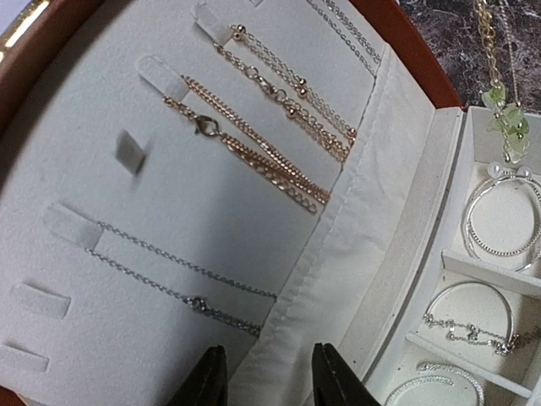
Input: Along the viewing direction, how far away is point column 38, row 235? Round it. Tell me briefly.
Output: Maybe 7 centimeters.
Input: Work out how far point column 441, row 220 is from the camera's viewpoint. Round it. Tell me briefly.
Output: Looks like 13 centimeters.
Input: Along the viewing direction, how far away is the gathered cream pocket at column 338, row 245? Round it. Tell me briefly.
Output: Roughly 12 centimeters from the viewpoint.
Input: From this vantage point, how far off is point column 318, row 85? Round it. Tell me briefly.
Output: 11 centimeters.
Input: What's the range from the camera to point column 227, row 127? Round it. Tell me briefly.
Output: 9 centimeters from the camera.
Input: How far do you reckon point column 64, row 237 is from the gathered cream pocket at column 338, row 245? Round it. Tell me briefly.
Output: Best guess: 10 centimeters.
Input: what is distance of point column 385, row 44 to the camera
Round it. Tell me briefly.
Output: The camera is 13 centimeters from point column 385, row 44.
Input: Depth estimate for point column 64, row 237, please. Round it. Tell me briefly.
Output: I'd say 7 centimeters.
